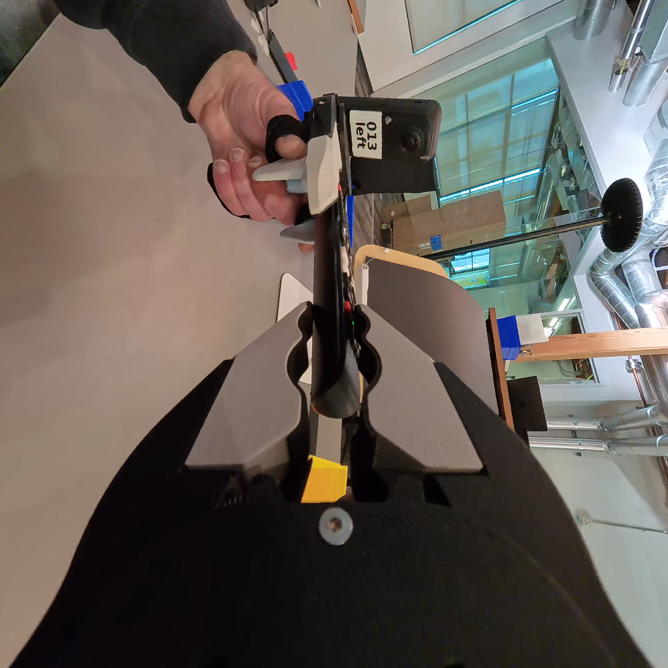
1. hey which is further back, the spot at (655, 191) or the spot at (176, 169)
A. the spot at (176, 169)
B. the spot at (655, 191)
B. the spot at (655, 191)
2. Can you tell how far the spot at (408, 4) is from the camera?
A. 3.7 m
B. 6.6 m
A. 3.7 m
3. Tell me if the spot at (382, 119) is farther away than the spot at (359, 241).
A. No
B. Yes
A. No
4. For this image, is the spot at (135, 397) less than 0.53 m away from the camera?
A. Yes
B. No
A. Yes
